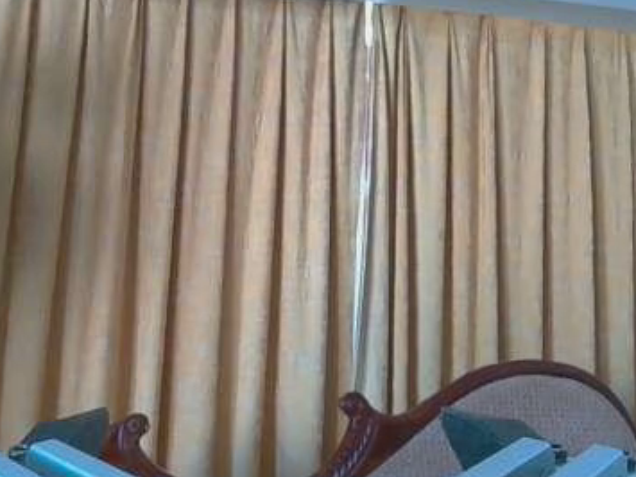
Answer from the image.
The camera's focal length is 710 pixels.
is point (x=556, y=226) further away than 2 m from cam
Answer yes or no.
yes
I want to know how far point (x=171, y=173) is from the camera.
about 2.35 m
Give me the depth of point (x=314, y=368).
about 2.32 m
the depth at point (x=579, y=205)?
about 2.70 m
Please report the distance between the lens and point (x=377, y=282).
about 2.44 m
